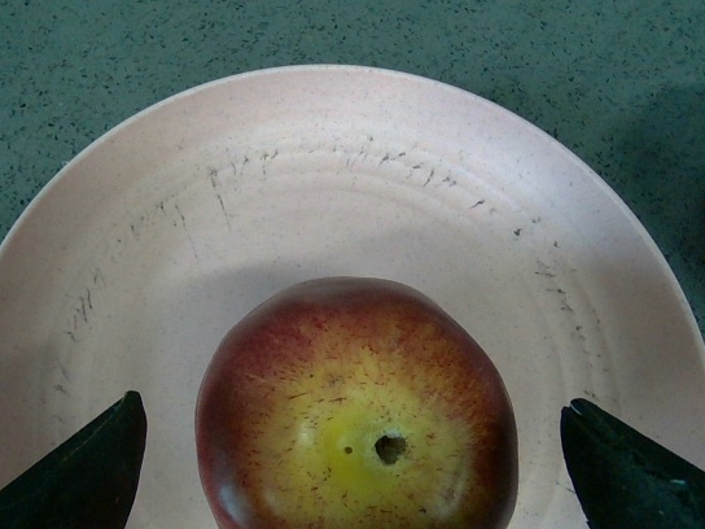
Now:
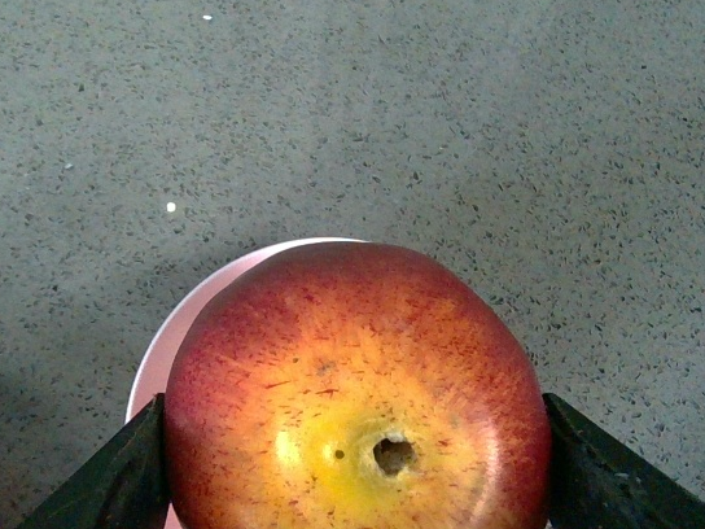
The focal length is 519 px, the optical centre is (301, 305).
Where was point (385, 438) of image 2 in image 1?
moved
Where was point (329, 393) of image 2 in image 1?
moved
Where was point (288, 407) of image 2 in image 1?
moved
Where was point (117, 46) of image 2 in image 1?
out of view
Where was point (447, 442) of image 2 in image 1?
moved
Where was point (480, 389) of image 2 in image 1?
moved
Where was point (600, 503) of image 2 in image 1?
on the gripper
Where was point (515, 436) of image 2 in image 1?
moved
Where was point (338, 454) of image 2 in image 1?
moved
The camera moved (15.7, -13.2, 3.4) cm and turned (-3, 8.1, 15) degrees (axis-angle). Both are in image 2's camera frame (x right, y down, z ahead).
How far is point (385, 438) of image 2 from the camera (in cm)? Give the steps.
Same point in image 1: it moved, so can't triangulate
Estimated depth ≈ 7.9 cm
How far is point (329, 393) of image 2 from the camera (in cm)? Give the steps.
Same point in image 1: it moved, so can't triangulate
Estimated depth ≈ 7.8 cm
